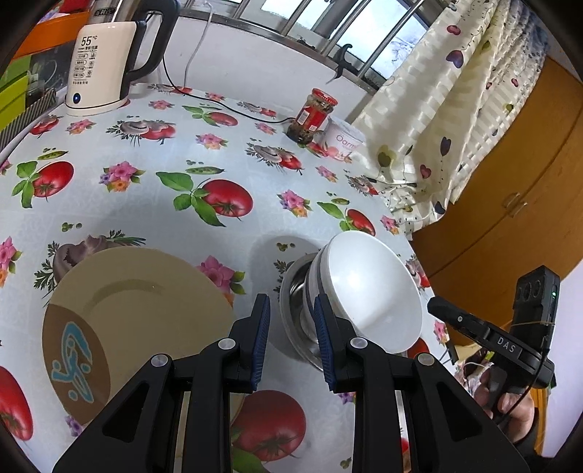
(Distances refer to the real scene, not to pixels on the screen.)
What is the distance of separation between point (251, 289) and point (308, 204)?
0.185 meters

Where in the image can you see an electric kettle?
(105, 62)

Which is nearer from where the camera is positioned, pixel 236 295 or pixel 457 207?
pixel 236 295

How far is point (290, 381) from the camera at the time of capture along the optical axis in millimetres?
172

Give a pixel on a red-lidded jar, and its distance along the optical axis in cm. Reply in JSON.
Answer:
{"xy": [311, 116], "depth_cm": 43.9}

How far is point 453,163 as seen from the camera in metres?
0.495

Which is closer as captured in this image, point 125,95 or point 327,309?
point 327,309

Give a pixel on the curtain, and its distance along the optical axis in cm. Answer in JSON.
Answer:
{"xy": [448, 109], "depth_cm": 48.6}

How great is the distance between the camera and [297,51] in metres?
0.452

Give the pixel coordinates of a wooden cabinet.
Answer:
[510, 203]

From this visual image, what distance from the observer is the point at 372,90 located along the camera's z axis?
58.7 cm

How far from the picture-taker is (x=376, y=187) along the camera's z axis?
66.1 centimetres

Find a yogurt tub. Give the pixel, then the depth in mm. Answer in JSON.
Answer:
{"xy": [344, 140], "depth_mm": 499}

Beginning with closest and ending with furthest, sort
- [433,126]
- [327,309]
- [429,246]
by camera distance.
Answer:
1. [327,309]
2. [433,126]
3. [429,246]

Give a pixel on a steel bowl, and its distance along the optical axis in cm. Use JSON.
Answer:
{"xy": [295, 313], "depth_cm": 18.0}

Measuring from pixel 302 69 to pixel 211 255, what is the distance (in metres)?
0.602

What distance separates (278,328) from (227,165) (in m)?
0.240

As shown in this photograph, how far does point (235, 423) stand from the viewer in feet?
0.421

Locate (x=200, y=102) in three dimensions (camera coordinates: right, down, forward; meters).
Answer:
(-0.207, -0.329, 0.412)

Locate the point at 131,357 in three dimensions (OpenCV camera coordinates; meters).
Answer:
(-0.105, 0.075, 0.107)

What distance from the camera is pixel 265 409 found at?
146 millimetres

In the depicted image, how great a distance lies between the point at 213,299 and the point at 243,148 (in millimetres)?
292

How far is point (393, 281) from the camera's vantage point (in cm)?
19.3
